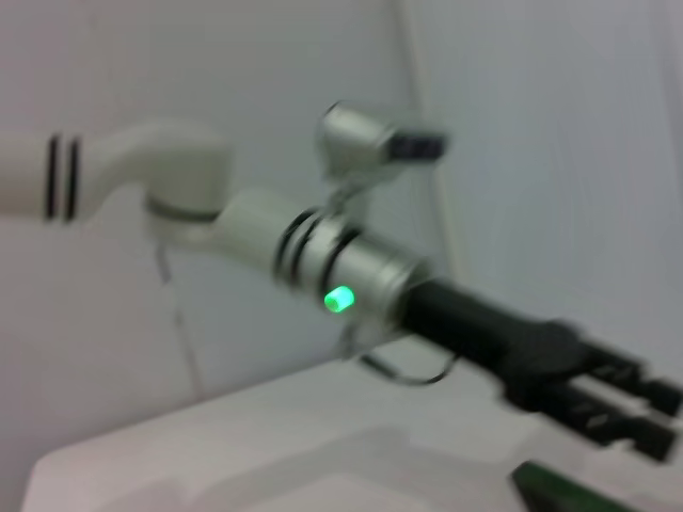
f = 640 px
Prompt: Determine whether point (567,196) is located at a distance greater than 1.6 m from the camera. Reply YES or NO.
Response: NO.

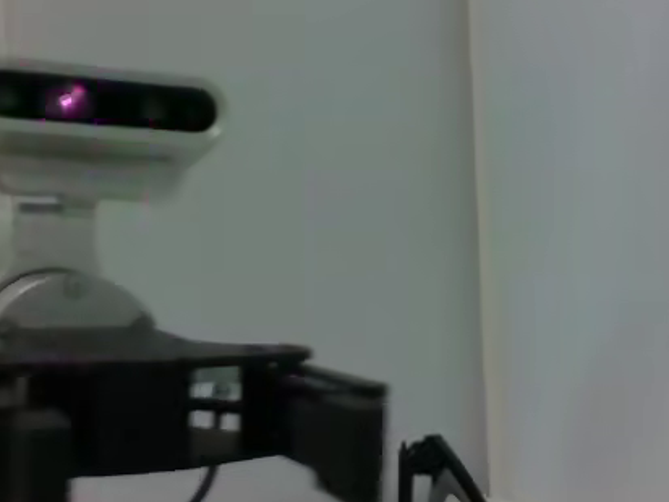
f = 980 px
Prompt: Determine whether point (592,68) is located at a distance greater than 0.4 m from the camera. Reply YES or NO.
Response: YES.

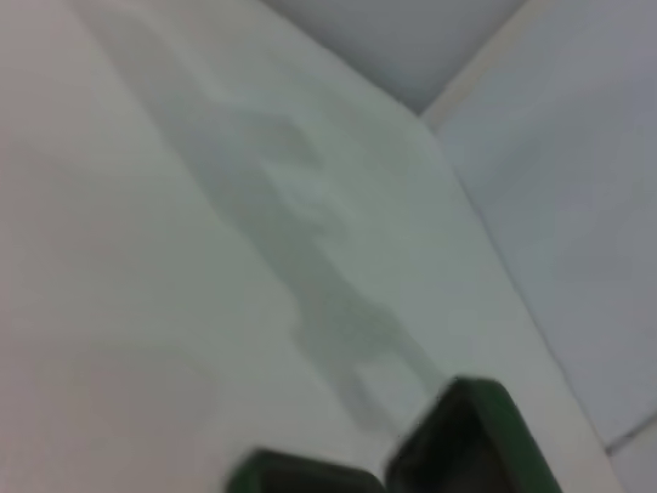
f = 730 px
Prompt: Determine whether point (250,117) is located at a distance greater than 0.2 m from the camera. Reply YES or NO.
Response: YES.

